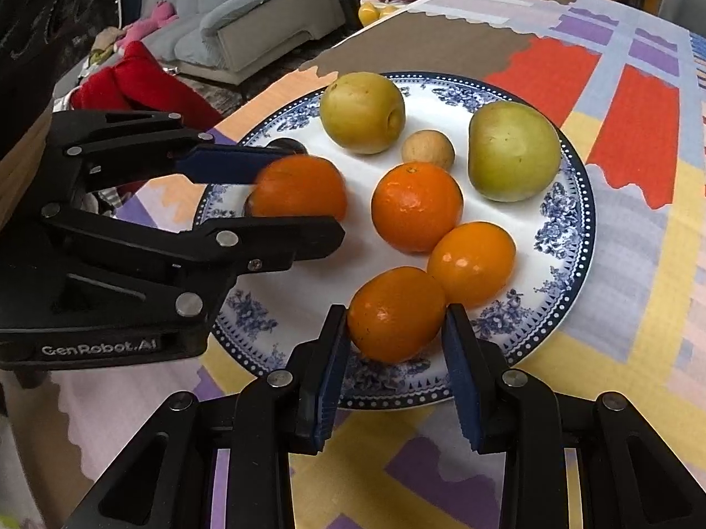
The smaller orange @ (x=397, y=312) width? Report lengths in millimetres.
around 35 millimetres
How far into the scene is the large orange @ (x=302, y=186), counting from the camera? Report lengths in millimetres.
around 132 millimetres
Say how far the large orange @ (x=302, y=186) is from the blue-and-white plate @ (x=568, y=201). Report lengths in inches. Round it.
around 5 inches
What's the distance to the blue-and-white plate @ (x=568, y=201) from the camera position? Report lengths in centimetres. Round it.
around 15 centimetres
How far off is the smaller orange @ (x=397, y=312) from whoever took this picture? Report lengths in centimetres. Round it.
around 10 centimetres
